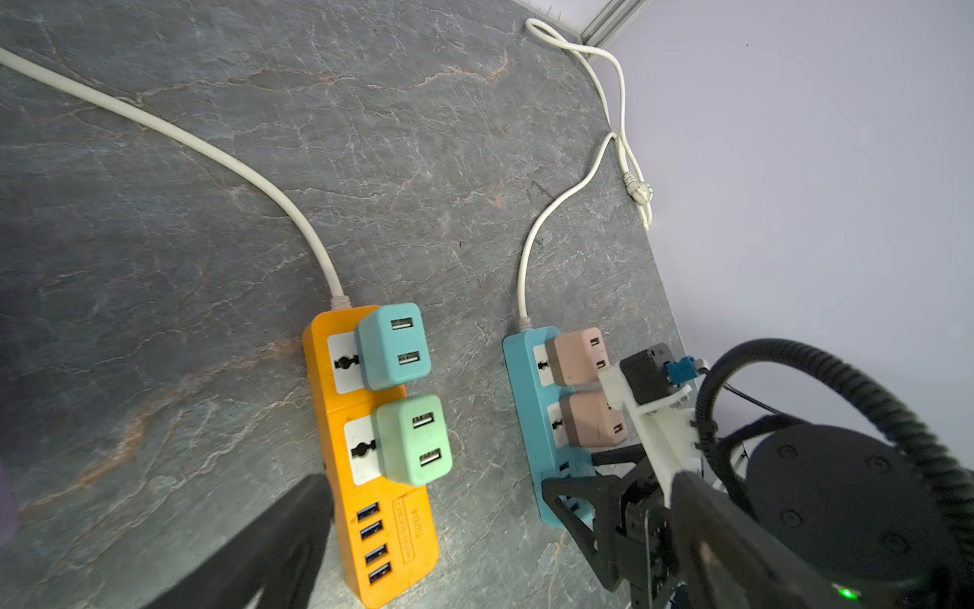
If an editor dragged the two together until they overlapped, respecting occlusion by depth, which of the orange plastic power strip located at (x=379, y=516) or the blue plastic power strip located at (x=531, y=401) would get covered?
Answer: the blue plastic power strip
A lid slides in horizontally and hides the blue plastic power strip located at (x=531, y=401) only after hiding the orange plastic power strip located at (x=379, y=516). From which side of the image does it enter: left or right?
Answer: left
If the image is covered over from the bottom upward, is the orange plastic power strip located at (x=379, y=516) hidden before the blue plastic power strip located at (x=531, y=401)?
Answer: yes
If you extend the line from the blue plastic power strip located at (x=531, y=401) through the orange plastic power strip located at (x=379, y=516) beyond the orange plastic power strip located at (x=379, y=516), does it keep heading left or right horizontally?
Answer: left
